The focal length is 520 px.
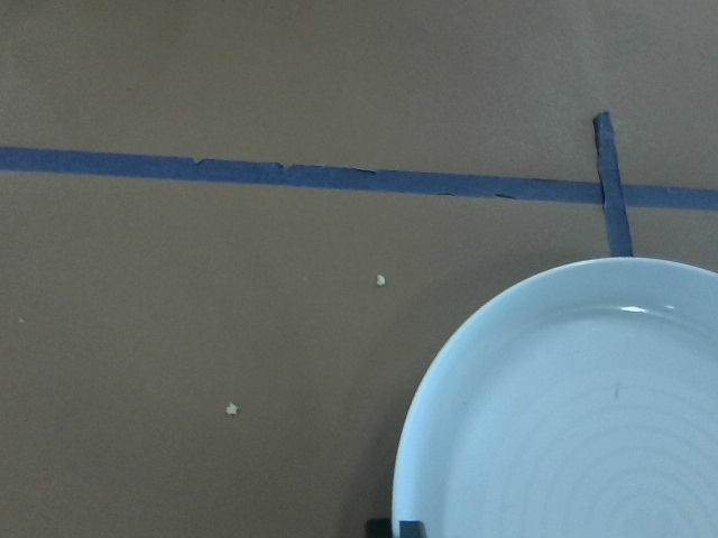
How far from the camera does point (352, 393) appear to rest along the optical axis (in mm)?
179

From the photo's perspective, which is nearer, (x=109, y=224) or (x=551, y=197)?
(x=109, y=224)

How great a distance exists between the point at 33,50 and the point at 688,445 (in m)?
0.289

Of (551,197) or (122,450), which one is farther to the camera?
(551,197)

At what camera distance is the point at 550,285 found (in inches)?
7.15

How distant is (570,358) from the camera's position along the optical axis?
18.5 cm

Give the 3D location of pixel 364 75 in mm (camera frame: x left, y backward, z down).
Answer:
(-2, -222, -84)

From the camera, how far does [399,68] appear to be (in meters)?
0.225

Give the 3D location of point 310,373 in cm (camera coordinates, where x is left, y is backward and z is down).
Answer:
(1.7, -18.0, 3.5)

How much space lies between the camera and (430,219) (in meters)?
0.204

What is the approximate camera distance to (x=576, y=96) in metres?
0.231

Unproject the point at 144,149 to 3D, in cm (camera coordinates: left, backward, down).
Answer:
(8.2, -20.0, -4.7)

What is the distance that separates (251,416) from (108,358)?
0.052 metres

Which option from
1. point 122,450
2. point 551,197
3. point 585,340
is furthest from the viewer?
point 551,197

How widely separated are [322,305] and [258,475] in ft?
0.198

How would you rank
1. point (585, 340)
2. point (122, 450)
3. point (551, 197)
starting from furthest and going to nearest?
point (551, 197), point (585, 340), point (122, 450)

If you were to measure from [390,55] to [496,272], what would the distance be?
0.106 m

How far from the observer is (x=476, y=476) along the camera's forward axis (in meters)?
0.170

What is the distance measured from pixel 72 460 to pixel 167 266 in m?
0.069

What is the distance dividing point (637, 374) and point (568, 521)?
0.189 feet

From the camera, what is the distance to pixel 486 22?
0.239 metres

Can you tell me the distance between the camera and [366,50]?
0.743 feet

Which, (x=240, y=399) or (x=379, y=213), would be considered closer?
(x=240, y=399)
